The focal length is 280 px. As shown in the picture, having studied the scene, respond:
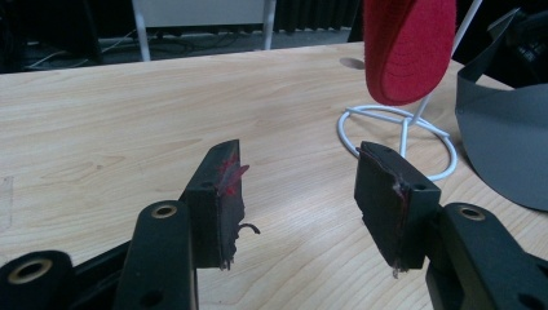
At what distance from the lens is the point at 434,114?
39.5 cm

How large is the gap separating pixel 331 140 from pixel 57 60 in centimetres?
183.2

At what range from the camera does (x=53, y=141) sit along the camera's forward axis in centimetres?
25.7

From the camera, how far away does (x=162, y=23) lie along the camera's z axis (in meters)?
1.486

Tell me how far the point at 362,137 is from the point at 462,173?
0.111 meters

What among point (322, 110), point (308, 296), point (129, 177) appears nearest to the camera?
point (308, 296)

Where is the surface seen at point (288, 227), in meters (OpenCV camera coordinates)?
(0.012, 0.057, 0.220)

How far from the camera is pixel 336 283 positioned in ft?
0.625

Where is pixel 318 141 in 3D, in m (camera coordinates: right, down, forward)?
(0.049, -0.015, 0.310)

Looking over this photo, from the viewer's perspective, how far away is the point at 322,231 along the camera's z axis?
22.1 centimetres

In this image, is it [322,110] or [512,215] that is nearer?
[512,215]

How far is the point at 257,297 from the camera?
0.177 m

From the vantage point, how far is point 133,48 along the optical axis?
5.817ft

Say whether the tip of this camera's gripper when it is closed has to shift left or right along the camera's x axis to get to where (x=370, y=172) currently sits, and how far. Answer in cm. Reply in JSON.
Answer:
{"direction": "right", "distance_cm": 2.3}

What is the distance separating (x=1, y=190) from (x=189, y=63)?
0.883 ft

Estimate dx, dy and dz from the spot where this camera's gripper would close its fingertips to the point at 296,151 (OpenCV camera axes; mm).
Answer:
(13, -6, 179)

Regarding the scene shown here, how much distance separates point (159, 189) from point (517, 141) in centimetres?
38.6

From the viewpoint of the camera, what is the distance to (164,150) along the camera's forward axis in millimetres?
268

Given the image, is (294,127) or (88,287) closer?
(88,287)

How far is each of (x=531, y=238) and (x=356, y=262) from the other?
0.559 ft

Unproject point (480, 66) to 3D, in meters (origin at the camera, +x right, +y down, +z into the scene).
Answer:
(0.268, -0.116, 0.362)

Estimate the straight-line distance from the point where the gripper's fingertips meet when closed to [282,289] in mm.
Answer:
111

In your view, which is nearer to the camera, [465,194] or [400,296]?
[400,296]

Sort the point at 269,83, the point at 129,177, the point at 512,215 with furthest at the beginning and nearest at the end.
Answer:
the point at 269,83 > the point at 512,215 > the point at 129,177

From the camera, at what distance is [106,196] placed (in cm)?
21.9

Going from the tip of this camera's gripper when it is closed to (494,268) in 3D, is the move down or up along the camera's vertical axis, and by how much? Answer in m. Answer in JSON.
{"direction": "down", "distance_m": 0.019}

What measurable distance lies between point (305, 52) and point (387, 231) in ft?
1.556
